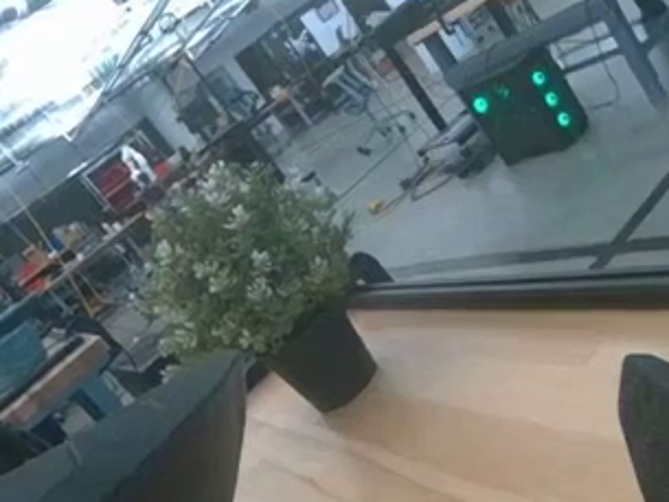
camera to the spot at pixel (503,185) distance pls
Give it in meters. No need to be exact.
3.4 meters

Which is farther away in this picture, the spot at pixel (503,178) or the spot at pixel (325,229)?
The spot at pixel (503,178)

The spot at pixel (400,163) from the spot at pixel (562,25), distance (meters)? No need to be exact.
1.1 meters

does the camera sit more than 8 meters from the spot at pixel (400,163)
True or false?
False

